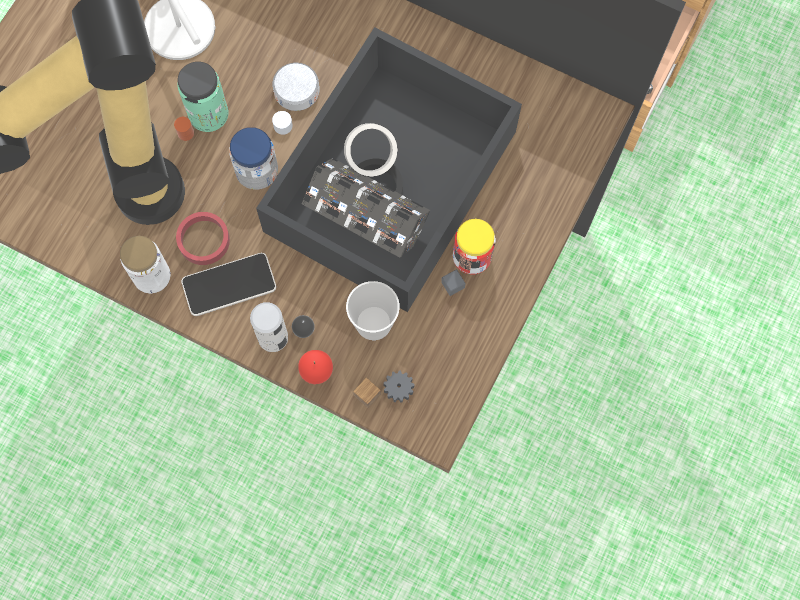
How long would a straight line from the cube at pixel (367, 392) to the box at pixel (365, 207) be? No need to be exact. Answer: 1 ft.
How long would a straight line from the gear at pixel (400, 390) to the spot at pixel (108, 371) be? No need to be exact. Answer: 3 ft.
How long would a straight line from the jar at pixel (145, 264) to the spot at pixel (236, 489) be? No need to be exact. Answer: 3 ft.
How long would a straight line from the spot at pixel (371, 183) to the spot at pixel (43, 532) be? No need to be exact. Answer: 4 ft.
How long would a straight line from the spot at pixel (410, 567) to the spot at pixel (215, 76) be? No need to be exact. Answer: 4 ft.
